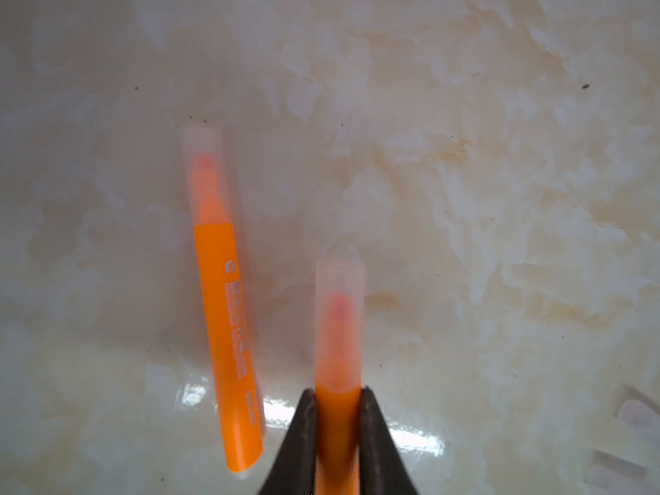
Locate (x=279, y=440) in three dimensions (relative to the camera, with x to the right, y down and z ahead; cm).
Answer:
(-2.3, 8.3, 12.8)

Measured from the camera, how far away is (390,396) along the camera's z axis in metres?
0.13

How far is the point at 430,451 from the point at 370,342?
0.200 ft

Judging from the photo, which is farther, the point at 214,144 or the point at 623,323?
the point at 623,323

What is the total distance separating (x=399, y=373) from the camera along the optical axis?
13.2 cm

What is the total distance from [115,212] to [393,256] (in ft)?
0.39

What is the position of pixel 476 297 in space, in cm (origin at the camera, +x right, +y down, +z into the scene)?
(7.2, 2.3, 13.3)

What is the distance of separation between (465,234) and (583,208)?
2.53 inches

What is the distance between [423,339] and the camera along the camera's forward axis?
0.13 m

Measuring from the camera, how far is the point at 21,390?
0.12 metres

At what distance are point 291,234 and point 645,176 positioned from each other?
0.602 ft

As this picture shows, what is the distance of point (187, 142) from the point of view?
0.384ft

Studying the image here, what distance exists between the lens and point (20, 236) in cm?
11.4

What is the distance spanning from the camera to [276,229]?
123 millimetres

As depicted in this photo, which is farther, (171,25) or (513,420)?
(513,420)

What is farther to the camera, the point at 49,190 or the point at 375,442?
the point at 49,190

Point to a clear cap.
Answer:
[339,299]

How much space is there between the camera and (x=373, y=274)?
128mm

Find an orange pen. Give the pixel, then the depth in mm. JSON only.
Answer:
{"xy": [336, 441], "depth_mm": 82}
